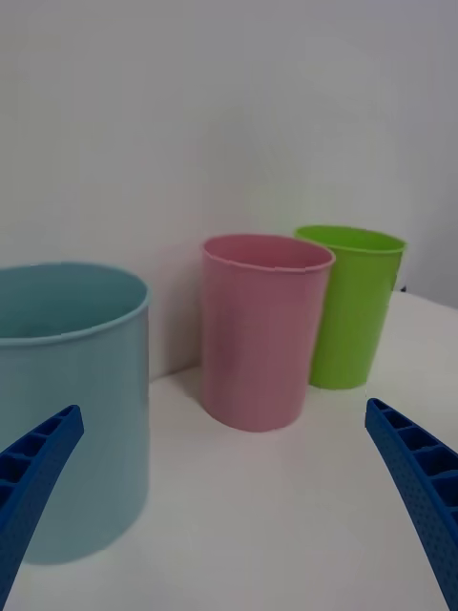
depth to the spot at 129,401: 303mm
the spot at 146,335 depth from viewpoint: 308mm
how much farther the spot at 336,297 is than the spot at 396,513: 136mm
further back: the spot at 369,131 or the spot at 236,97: the spot at 369,131
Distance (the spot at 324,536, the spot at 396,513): 84mm
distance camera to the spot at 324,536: 354mm
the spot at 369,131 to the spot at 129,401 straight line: 615mm
